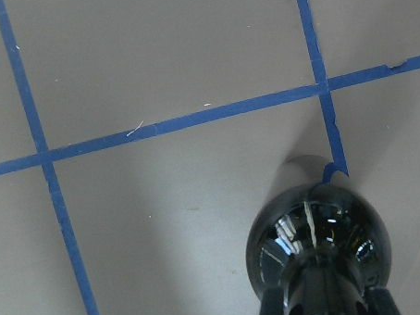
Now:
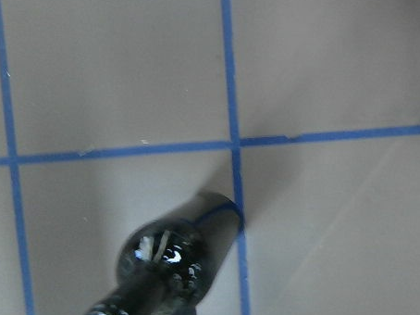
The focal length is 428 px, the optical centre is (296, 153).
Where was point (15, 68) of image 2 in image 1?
[25, 38]
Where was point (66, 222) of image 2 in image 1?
[125, 225]
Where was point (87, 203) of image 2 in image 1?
[148, 196]
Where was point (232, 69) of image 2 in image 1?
out of view
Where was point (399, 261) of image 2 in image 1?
out of view
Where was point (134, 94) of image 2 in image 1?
[184, 46]
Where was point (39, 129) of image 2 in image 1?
[70, 112]
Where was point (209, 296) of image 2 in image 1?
hidden
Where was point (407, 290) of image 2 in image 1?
out of view
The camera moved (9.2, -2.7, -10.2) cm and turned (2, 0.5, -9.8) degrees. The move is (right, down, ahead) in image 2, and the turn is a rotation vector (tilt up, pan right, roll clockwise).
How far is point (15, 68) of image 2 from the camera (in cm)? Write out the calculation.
In image 1: (25, 38)
Lens distortion: small
Without the rotation = (25, 38) rotated by (-2, -0.5, 9.8) degrees = (45, 9)
Disparity in y = 9 - 68 = -59 px
Pixels from centre = 9 - 153 = -144 px
Depth = (focal length * move down - pixels from centre * move ahead) / disparity = (428 * (-2.7) - (-144) * (-10.2)) / (-59) = (-1155.6 - 1468.8) / (-59) = -2624.4 / (-59) = 44.5 cm
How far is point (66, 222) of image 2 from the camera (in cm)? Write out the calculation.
In image 1: (125, 225)
Lens distortion: small
Without the rotation = (125, 225) rotated by (-2, -0.5, 9.8) degrees = (109, 210)
Disparity in x = 109 - 66 = 43 px
Pixels from centre = 109 - 296 = -187 px
Depth = (focal length * move right - pixels from centre * move ahead) / disparity = (428 * 9.2 - (-187) * (-10.2)) / 43 = (3937.6 - 1907.4) / 43 = 2030.2 / 43 = 47.2 cm
